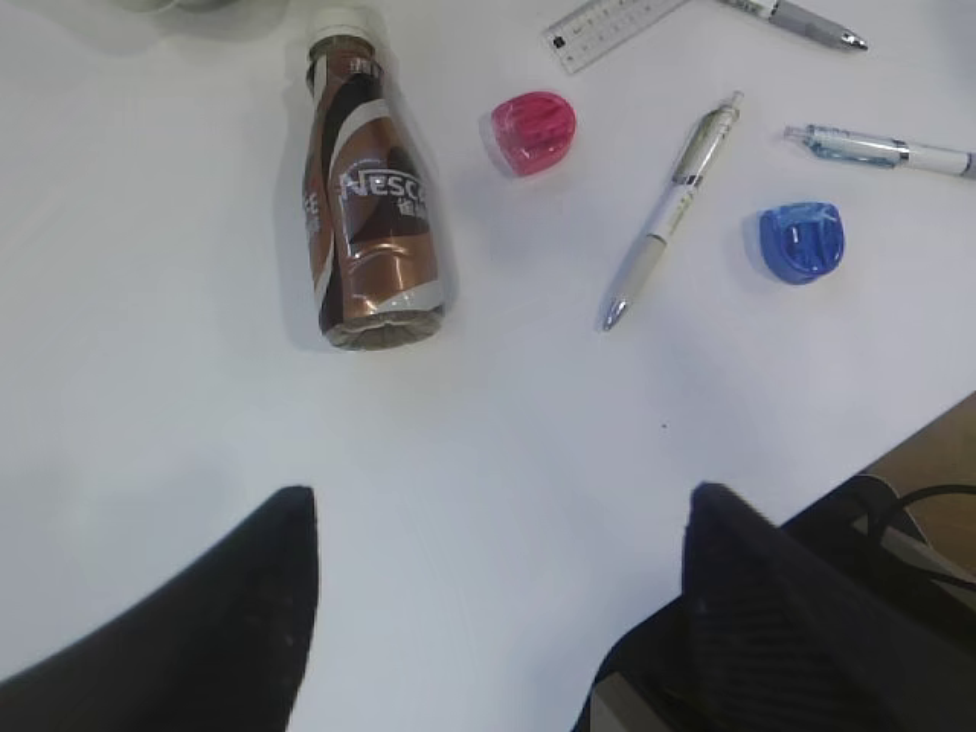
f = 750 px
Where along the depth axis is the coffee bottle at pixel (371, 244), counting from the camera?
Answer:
13 in
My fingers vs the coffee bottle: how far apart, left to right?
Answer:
Left 2 in
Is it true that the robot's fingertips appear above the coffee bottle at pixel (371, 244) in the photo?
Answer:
No
